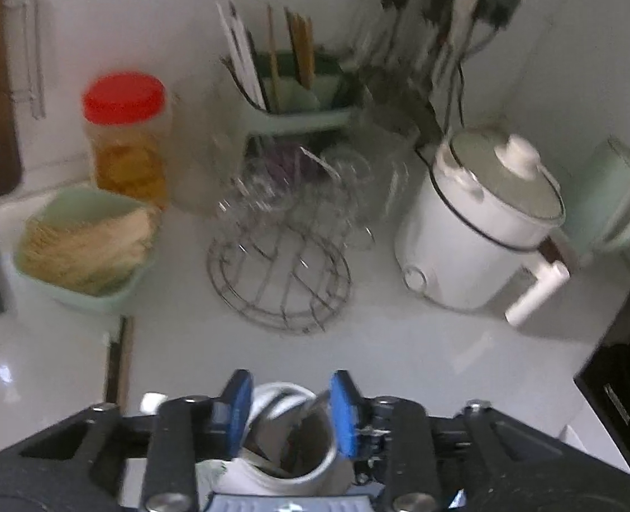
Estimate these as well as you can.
What's the distance to pixel (130,171) from the camera position?
=> 43.2 cm
Distance of pixel (407,361) from the lens?
=> 46.6 cm
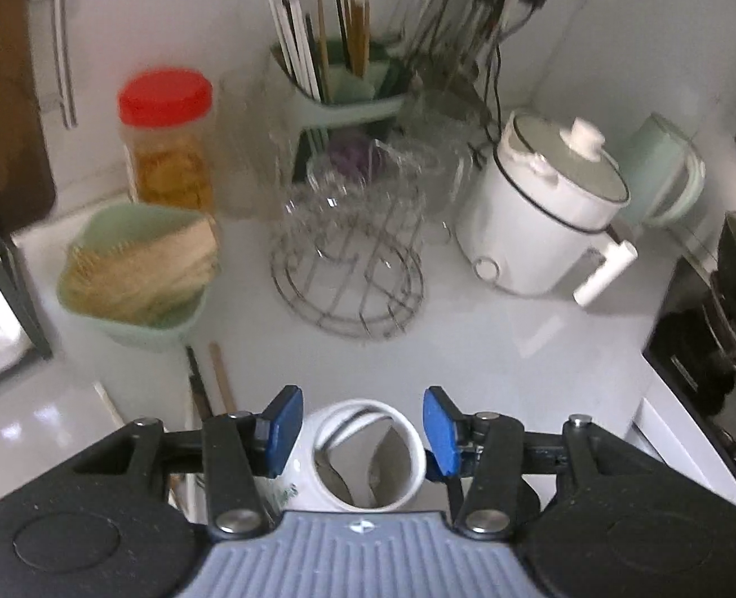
What's the distance to pixel (73,60) from the camera position?
=> 27.1 cm
Distance of pixel (5,239) from the lens?
=> 27.1 cm
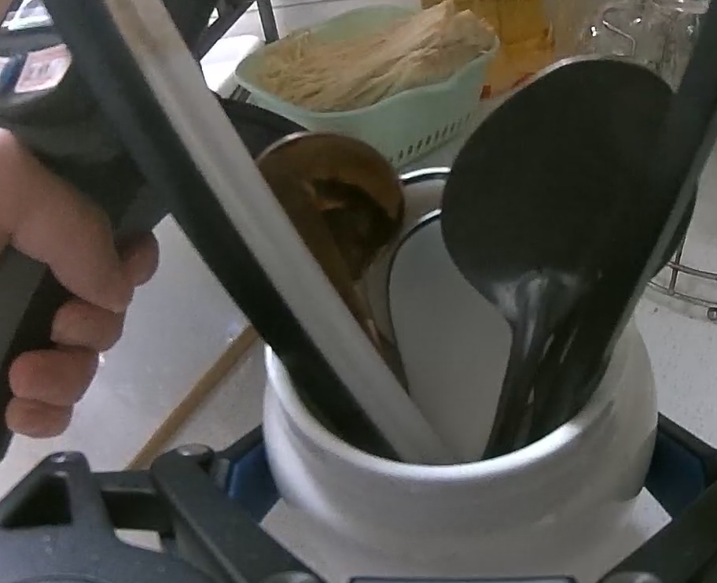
What's the distance to pixel (634,426) from the camera position?
=> 9.2 cm
Distance of pixel (553,178) from the lens?
=> 7.9 cm
